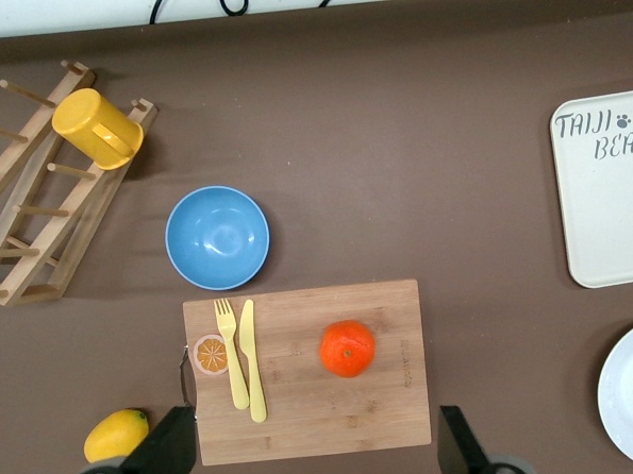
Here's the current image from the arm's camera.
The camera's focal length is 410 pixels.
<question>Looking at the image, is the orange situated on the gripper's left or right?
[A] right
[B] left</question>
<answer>A</answer>
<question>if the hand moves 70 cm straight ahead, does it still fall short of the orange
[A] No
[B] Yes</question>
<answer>A</answer>
